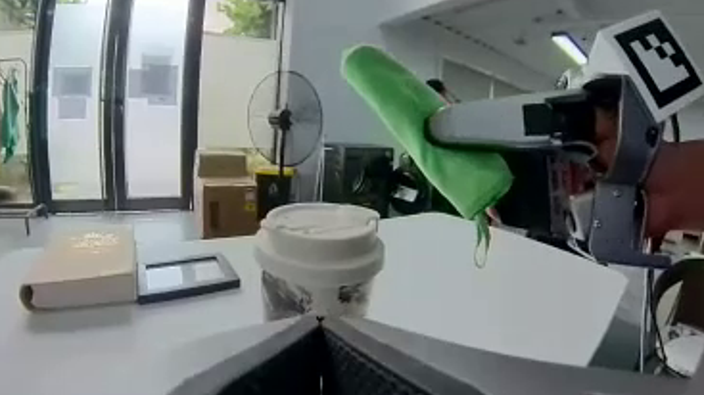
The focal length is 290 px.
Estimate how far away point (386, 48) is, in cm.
352.5
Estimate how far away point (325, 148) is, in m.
2.840
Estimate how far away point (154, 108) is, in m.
2.729
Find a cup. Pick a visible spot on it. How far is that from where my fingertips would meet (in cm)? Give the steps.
Where the fingertips would meet: pixel (336, 308), depth ≈ 11.0 cm
Cup: pixel (319, 252), depth ≈ 16.5 cm
Ahead = object depth - fingertip depth = 16.5 - 11.0 = 5.5 cm
Right of the fingertips ≈ -0.7 cm
Down from the fingertips ≈ -0.8 cm
Straight-line distance = sqrt(ahead^2 + right^2 + down^2) = sqrt(5.5^2 + (-0.7)^2 + (-0.8)^2) = 5.6 cm
